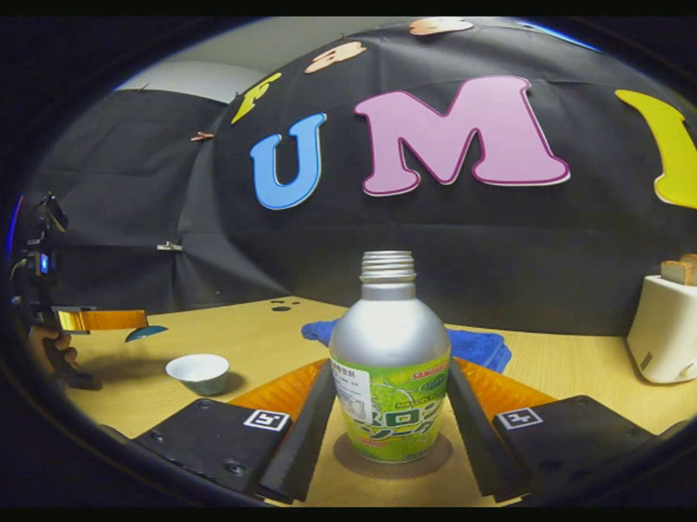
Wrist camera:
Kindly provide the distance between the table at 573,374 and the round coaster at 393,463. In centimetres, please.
29.9 cm.

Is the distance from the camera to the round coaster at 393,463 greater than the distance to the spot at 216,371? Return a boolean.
False

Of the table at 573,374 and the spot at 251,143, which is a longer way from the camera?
The spot at 251,143.

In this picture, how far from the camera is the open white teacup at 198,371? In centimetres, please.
26.1 cm.

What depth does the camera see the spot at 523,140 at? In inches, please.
11.8 in.

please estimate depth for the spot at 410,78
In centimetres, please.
37.0 cm.

